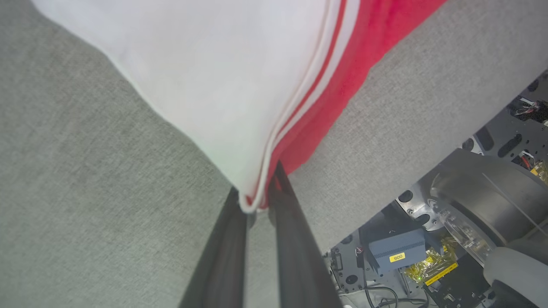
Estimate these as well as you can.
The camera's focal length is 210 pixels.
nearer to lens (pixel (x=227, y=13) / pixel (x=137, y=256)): Pixel (x=227, y=13).
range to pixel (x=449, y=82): 4.9 inches.
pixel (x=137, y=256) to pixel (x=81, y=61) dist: 4.8 inches.
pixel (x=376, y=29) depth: 4.0 inches.
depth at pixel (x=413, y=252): 20.2 inches.
